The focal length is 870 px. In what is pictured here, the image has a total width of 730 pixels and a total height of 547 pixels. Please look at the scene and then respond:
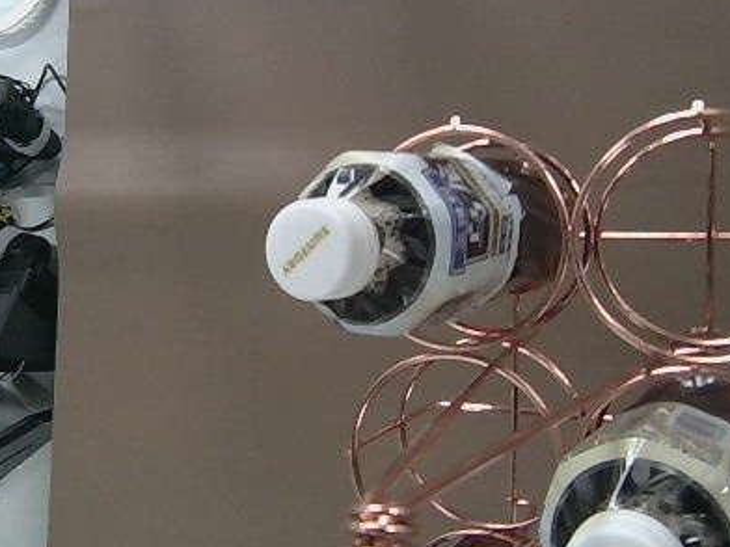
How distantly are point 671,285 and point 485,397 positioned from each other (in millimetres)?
139

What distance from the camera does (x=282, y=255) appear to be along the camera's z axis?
0.293 metres

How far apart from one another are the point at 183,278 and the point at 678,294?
0.339 m

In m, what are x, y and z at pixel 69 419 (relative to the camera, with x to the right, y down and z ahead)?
(-0.226, 0.112, 0.650)

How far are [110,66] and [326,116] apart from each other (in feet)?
0.573

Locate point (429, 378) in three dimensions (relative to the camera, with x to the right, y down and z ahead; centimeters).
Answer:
(4.3, 7.2, 60.0)

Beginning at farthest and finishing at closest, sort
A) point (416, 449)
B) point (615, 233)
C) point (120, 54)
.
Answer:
point (120, 54)
point (615, 233)
point (416, 449)

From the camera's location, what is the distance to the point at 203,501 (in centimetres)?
63.2

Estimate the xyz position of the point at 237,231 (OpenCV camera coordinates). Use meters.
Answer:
(-0.093, -0.031, 0.625)

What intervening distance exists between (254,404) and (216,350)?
4.8 cm

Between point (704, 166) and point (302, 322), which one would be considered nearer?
point (704, 166)

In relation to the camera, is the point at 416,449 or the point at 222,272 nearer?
the point at 416,449

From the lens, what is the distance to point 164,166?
2.083 ft

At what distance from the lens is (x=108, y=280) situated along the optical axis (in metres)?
0.644

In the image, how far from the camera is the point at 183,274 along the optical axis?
2.076 ft

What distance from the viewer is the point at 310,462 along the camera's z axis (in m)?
0.616

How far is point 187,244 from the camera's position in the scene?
2.074 ft

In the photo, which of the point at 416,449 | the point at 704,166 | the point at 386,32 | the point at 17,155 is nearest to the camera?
the point at 416,449

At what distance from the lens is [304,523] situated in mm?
617

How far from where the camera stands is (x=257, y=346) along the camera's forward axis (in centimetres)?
62.3

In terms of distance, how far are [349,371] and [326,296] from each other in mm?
321

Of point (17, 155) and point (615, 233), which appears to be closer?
point (615, 233)

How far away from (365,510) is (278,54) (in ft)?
1.271
